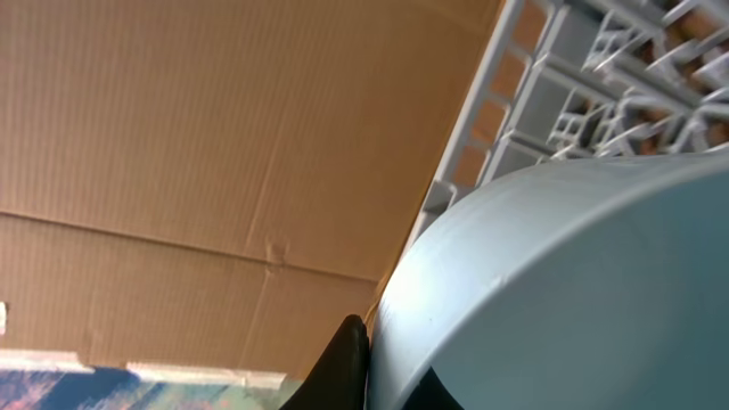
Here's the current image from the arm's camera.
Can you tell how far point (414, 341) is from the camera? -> 67 mm
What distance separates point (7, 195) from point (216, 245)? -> 228 mm
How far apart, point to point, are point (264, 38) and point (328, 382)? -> 428 mm
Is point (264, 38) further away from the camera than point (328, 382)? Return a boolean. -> true
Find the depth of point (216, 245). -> 496 mm
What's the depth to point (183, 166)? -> 446 mm
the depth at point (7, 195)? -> 411 mm
